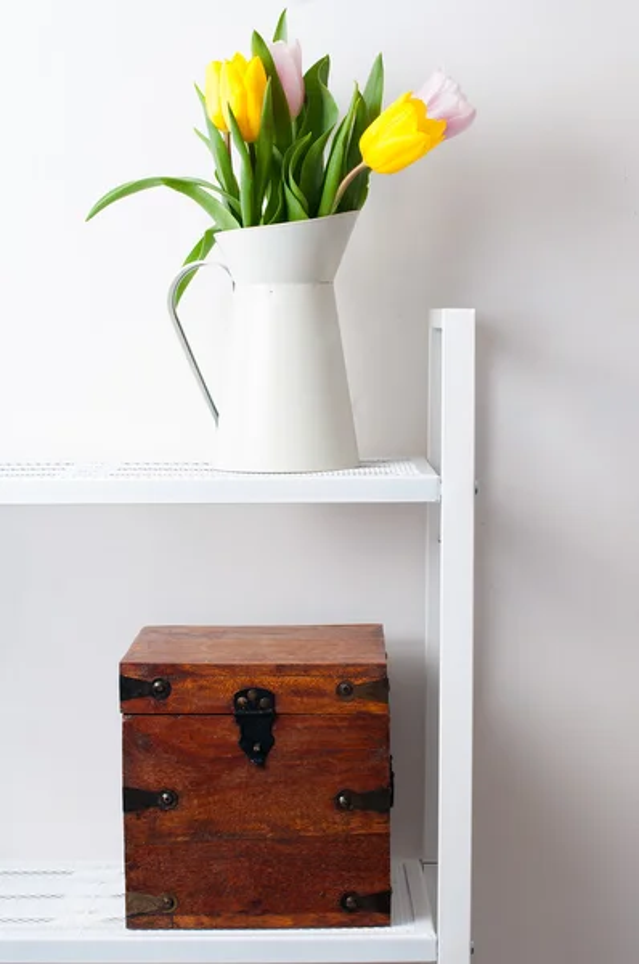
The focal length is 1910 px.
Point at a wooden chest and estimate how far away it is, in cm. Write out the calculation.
Position in the image: (256, 776)
Edges: (256, 629), (259, 924)
Apparent size = √((259 - 256)² + (924 - 629)²) = 295 px
True size ≈ 26.3 cm
Distance from the camera = focal length × true size / apparent size = 1910 × 26.3 / 295 = 170.3 cm
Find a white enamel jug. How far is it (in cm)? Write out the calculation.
Position in the image: (281, 351)
Edges: (281, 225), (281, 469)
Apparent size = 469 - 225 = 244 px
True size ≈ 21.8 cm
Distance from the camera = focal length × true size / apparent size = 1910 × 21.8 / 244 = 170.6 cm
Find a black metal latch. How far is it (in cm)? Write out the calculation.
Position in the image: (256, 722)
Edges: (252, 686), (259, 765)
Apparent size = √((259 - 252)² + (765 - 686)²) = 79 px
True size ≈ 7.0 cm
Distance from the camera = focal length × true size / apparent size = 1910 × 7.0 / 79 = 169.2 cm
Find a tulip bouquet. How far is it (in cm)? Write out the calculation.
Position in the image: (299, 138)
Edges: (93, 206), (466, 100)
Apparent size = √((466 - 93)² + (206 - 100)²) = 388 px
True size ≈ 34.4 cm
Distance from the camera = focal length × true size / apparent size = 1910 × 34.4 / 388 = 169.3 cm
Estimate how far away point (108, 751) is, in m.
1.932
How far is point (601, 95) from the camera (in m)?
1.874
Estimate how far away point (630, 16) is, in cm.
186.6
